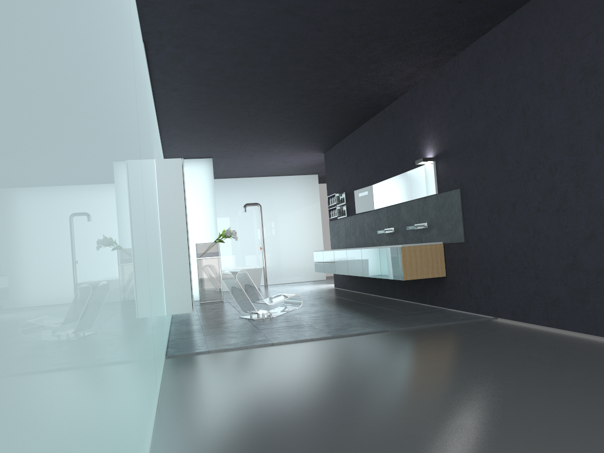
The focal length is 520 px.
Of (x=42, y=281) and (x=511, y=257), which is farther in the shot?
(x=511, y=257)

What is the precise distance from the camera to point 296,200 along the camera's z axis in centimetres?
1845

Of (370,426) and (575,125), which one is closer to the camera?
(370,426)

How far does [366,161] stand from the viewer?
11.5 metres

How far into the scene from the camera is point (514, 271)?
21.9ft

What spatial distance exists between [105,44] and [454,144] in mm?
6385

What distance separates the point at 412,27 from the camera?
21.4 ft

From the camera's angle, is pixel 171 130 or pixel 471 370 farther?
pixel 171 130

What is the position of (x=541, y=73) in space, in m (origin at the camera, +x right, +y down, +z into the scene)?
(2.71, -1.87, 5.94)

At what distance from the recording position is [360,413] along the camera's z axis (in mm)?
3581

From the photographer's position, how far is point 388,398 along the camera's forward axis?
12.7 feet

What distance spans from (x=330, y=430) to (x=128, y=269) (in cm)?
161

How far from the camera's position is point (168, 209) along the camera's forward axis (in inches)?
292

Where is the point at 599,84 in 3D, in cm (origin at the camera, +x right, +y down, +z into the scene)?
(293, -151, 514)

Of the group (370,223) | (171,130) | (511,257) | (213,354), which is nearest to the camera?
(213,354)

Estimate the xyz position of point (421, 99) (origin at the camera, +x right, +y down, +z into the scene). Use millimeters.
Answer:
(2012, -2323, 8807)

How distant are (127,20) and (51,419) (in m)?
3.62

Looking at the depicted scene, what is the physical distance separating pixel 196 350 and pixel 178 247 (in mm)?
1681

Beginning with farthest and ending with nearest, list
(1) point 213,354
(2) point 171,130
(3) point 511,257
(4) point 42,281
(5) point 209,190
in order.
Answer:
(5) point 209,190, (2) point 171,130, (3) point 511,257, (1) point 213,354, (4) point 42,281

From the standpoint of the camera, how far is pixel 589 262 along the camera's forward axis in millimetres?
5431

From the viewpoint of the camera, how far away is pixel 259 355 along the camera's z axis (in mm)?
5872

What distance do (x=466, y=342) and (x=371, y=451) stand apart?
3.12m

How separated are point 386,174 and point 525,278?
4.51m
